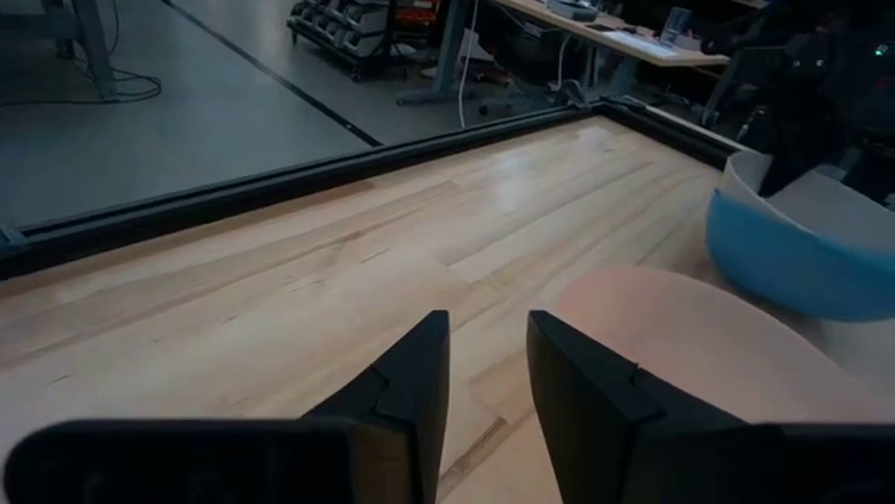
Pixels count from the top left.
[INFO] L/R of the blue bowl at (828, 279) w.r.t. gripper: right
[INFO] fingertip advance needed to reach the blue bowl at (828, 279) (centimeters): 18.6
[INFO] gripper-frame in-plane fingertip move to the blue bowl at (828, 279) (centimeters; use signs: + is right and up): 24.6, -6.3
